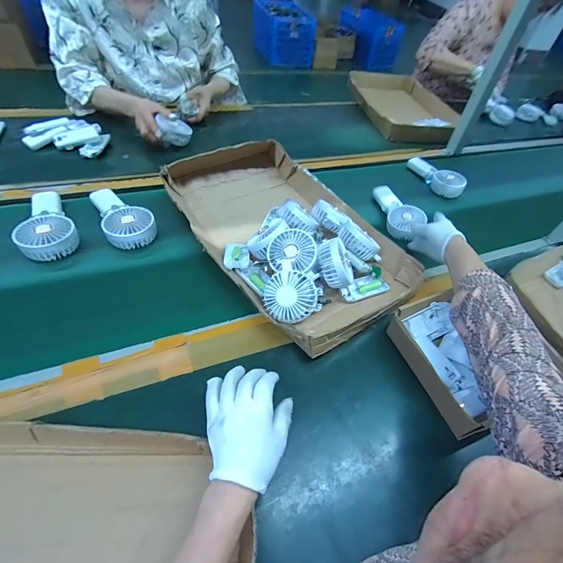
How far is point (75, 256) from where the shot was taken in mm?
642

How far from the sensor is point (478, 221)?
0.830m

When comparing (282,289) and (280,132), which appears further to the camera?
(280,132)

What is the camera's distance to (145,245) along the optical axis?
65.3 cm

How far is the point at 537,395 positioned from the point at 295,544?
12.29 inches

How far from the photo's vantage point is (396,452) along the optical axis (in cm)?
42.9

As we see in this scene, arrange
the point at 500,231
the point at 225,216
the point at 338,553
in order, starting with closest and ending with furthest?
1. the point at 338,553
2. the point at 225,216
3. the point at 500,231

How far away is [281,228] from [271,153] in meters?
0.299

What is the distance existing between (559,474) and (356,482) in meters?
0.254

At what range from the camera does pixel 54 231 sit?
0.611 meters

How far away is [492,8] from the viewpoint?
3.754 ft

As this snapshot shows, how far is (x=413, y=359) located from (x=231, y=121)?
38.88 inches

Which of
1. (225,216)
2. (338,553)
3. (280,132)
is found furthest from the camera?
(280,132)

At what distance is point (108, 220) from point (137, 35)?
62.8 centimetres

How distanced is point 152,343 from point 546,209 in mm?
898

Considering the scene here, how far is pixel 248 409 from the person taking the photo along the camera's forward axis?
1.192ft

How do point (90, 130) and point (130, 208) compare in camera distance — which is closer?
point (130, 208)

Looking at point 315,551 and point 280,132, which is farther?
point 280,132

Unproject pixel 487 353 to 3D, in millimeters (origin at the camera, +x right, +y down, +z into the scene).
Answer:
(256, 90, 370)

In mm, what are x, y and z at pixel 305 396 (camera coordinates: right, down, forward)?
(38, 173, 479)

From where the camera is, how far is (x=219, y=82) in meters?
1.002

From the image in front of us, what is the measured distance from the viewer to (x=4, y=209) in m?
0.674

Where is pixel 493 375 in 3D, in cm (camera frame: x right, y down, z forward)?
(24.4, 10.7, 34.1)
